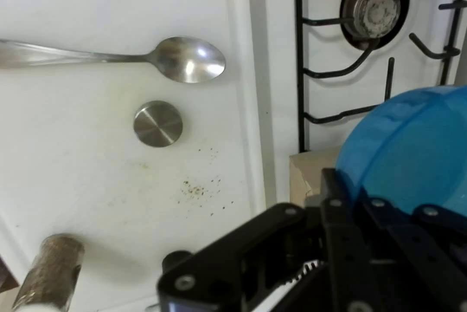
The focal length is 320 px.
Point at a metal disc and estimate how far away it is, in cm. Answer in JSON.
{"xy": [158, 123], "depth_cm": 30.2}
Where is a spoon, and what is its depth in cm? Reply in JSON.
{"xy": [114, 58], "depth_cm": 27.4}
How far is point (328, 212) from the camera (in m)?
0.117
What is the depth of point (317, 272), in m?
0.092
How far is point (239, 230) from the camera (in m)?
0.108
